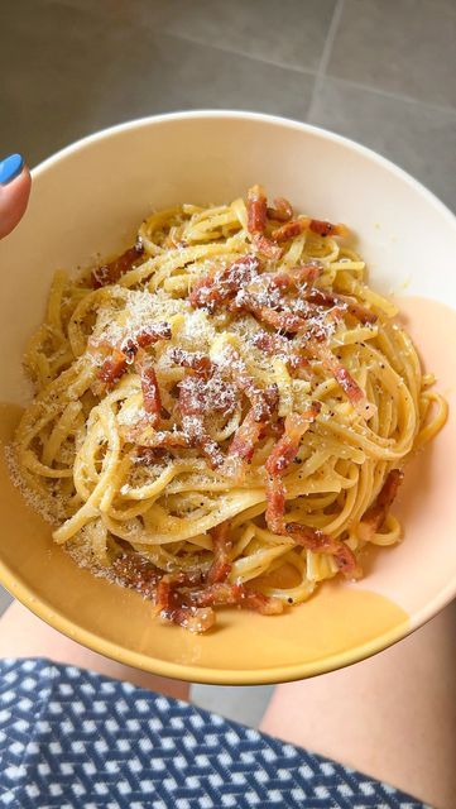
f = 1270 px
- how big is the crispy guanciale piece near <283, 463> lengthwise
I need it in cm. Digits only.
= 5.2
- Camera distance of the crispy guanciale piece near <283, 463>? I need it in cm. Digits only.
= 49.8
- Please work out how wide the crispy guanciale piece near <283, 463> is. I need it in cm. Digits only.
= 0.9
